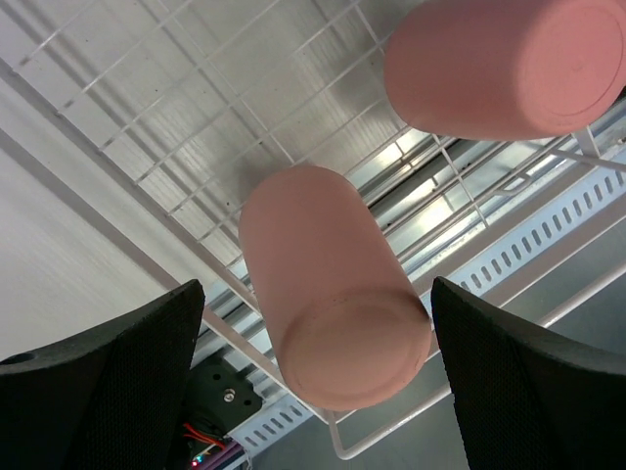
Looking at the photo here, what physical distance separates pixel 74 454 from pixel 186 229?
0.221 metres

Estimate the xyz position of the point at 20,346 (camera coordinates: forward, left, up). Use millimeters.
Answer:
(296, 233, -86)

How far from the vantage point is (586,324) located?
0.381m

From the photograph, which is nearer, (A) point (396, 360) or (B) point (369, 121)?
(A) point (396, 360)

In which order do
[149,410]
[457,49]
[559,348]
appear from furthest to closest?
[457,49] → [149,410] → [559,348]

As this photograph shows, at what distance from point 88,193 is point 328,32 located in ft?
0.649

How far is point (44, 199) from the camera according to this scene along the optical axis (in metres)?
0.261

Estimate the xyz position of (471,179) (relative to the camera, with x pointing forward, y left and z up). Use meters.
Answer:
(0.311, -0.125, 0.046)

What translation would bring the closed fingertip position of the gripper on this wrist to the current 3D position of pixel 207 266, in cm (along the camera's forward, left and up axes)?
(13.1, 7.9, -0.4)

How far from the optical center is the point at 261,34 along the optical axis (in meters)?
0.249

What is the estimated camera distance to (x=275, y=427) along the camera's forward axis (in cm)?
36.7

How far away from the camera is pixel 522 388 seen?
8.1cm

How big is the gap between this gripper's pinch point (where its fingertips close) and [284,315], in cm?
1.7

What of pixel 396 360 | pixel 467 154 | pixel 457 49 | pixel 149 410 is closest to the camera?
pixel 149 410

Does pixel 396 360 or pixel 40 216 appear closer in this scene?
pixel 396 360

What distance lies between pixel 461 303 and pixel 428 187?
20.5 cm

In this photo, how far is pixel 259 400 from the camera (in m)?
0.347

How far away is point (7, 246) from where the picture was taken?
26.7cm

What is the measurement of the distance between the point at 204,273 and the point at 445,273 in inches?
7.46

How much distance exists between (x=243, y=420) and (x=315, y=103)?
28.2 cm

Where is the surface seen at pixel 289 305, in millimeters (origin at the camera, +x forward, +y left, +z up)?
(140, 11, -25)

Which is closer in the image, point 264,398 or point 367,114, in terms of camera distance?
point 367,114

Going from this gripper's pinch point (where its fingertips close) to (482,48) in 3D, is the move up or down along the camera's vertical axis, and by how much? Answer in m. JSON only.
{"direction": "up", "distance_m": 0.092}

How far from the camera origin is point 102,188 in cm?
26.5

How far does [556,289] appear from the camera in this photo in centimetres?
37.4

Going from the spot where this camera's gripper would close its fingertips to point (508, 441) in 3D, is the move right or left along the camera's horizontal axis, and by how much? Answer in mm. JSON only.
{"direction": "right", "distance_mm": 45}
